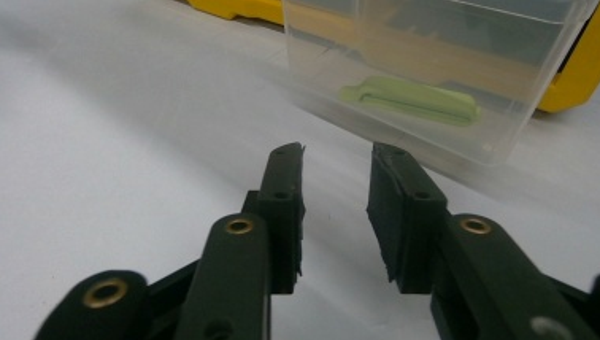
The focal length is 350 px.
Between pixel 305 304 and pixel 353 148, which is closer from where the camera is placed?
pixel 305 304

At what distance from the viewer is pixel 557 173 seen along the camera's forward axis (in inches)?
6.59

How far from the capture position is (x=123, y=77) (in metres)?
0.249

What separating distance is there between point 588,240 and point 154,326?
0.168 m

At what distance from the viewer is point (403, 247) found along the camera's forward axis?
7.9cm

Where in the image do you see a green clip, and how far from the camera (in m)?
(408,99), 0.163 m

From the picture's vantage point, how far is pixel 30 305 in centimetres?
13.5

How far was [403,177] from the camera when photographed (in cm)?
8.4

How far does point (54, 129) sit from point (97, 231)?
93 millimetres

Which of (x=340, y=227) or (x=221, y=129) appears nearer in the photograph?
(x=340, y=227)

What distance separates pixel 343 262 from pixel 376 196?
0.054 meters

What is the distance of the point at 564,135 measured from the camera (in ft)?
0.607

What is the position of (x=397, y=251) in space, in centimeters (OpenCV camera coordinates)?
(2.3, 1.9, 8.0)

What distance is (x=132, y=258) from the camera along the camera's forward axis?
0.148 meters

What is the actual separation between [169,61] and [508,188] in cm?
24.1

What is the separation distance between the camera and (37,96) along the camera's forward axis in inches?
9.30

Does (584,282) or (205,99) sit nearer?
(584,282)

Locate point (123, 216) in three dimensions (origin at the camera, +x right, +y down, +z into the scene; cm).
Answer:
(-8.2, 2.2, 16.3)
